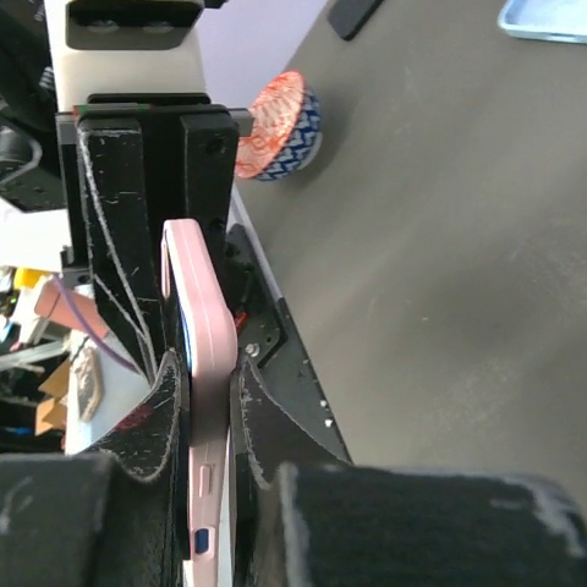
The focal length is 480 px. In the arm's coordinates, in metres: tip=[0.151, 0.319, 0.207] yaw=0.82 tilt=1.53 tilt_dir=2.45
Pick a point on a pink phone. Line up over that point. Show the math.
Pink phone: pixel (208, 321)
Going straight down, the gripper lands at: (528, 468)
Offset right in the picture ≈ 0.024 m (measured parallel to the ground, though from here the point appears left of the landing spot)
Offset up in the picture ≈ -0.005 m (measured parallel to the ground, though from here the point appears above the landing spot)
Picture right, in the arm's axes = (cos(yaw), sin(yaw)) = (cos(0.82), sin(0.82)) = (0.682, 0.731)
Picture up, in the arm's axes = (-sin(yaw), cos(yaw)) = (-0.731, 0.682)
Move = offset right × picture right + offset up × picture up = 0.024 × (0.682, 0.731) + (-0.005) × (-0.731, 0.682) = (0.020, 0.014) m
Target = tip + move = (0.151, 0.319) + (0.020, 0.014) = (0.171, 0.333) m
Distance to move = √(0.020² + 0.014²) = 0.024 m
Lined up before moving (within 0.02 m)? 0.024 ≥ 0.02, so no
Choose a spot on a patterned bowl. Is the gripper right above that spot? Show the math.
Patterned bowl: pixel (284, 143)
Going straight down, the gripper lands at: (528, 468)
Offset right in the picture ≈ -0.083 m
Offset up in the picture ≈ 0.309 m
Picture right, in the arm's axes = (cos(yaw), sin(yaw)) = (cos(0.82), sin(0.82)) = (0.682, 0.731)
Picture up, in the arm's axes = (-sin(yaw), cos(yaw)) = (-0.731, 0.682)
Move = offset right × picture right + offset up × picture up = -0.083 × (0.682, 0.731) + 0.309 × (-0.731, 0.682) = (-0.282, 0.150) m
Target = tip + move = (0.151, 0.319) + (-0.282, 0.150) = (-0.131, 0.469) m
Distance to move = √((-0.282)² + 0.150²) = 0.319 m
Lined up (within 0.02 m)? 0.319 ≥ 0.02, so no
